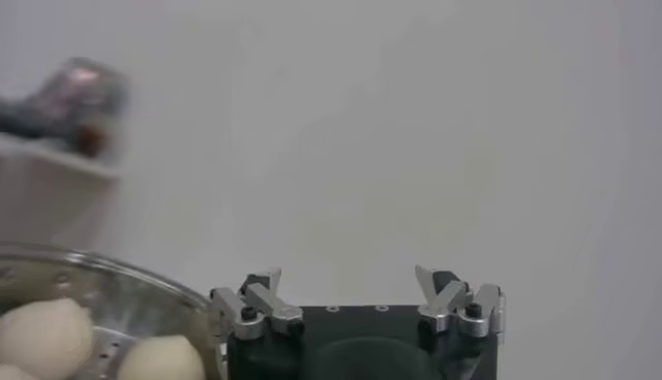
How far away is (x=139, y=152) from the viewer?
93.9cm

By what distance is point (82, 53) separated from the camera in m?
1.08

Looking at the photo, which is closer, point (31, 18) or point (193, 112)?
point (193, 112)

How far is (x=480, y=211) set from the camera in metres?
0.81

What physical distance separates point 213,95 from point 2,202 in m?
0.72

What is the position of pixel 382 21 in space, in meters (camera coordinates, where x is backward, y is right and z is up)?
(-0.804, 0.112, 0.408)

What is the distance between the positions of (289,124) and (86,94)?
69.7 cm

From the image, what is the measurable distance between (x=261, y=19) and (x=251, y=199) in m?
0.48

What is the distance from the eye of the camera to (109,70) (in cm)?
106.7

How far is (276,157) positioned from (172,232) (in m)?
0.30

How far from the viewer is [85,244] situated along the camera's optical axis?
3.061 ft

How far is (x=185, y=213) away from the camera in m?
0.80

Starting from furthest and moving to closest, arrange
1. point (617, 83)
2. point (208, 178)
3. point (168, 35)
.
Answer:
1. point (168, 35)
2. point (617, 83)
3. point (208, 178)

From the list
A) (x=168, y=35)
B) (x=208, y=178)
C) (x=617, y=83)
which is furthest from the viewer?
(x=168, y=35)

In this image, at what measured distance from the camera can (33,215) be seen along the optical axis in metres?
1.01

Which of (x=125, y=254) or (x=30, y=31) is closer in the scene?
(x=125, y=254)

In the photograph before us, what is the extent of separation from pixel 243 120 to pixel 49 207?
0.70 meters

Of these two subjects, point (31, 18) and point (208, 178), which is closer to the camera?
point (208, 178)

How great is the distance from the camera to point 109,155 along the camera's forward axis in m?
1.00

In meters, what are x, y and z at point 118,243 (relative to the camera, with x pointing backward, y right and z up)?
(-0.869, -0.552, -0.126)

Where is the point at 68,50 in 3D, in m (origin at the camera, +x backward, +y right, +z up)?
(-1.074, -0.840, 0.455)

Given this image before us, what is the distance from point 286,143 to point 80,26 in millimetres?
870

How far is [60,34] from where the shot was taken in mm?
1066
